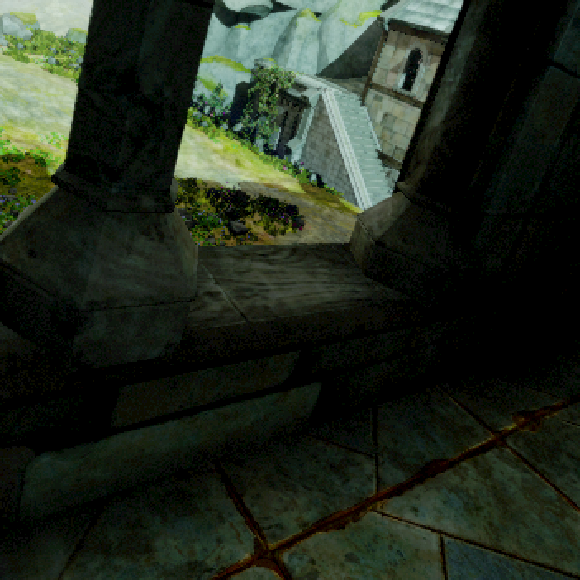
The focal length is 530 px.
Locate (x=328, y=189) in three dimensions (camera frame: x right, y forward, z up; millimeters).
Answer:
(1668, 22519, 4511)

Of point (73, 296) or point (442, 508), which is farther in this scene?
point (442, 508)

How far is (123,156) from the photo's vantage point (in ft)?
2.69

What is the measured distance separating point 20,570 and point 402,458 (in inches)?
35.6

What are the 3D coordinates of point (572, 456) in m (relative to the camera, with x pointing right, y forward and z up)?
(0.88, 1.73, -0.50)

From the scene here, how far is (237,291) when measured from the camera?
48.9 inches

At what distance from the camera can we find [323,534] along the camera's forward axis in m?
1.24

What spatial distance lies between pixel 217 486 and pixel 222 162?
818 inches

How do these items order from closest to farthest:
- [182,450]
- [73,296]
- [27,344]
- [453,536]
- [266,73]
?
[73,296], [27,344], [182,450], [453,536], [266,73]

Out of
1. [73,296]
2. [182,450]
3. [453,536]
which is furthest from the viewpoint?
[453,536]

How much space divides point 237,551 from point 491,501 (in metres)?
0.70

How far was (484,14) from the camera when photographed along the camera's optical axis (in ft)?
4.02

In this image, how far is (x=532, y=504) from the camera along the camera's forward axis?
4.93 ft

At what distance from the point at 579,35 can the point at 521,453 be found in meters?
1.21

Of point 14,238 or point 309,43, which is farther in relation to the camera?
point 309,43

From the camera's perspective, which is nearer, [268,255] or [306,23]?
[268,255]

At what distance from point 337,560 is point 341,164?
71.3 feet

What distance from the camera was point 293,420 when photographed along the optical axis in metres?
1.44

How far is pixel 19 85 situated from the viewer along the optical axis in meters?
18.6

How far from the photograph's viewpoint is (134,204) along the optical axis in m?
0.86

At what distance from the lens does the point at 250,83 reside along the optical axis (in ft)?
94.6

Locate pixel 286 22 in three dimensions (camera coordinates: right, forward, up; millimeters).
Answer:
(-204, 27482, 15075)

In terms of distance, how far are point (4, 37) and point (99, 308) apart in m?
28.7
